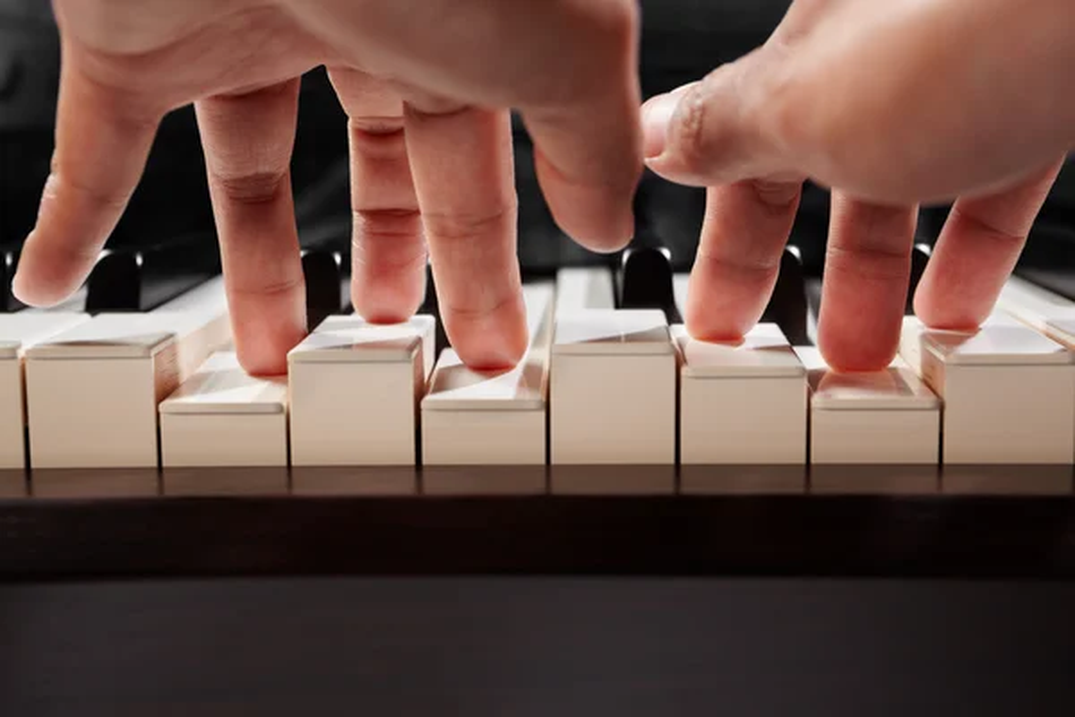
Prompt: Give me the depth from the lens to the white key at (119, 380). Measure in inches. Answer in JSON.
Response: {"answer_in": 13.4}

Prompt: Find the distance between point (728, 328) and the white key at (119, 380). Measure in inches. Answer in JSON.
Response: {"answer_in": 4.8}

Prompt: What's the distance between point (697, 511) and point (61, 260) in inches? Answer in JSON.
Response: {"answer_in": 5.1}

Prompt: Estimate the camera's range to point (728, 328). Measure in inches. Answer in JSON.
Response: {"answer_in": 14.7}

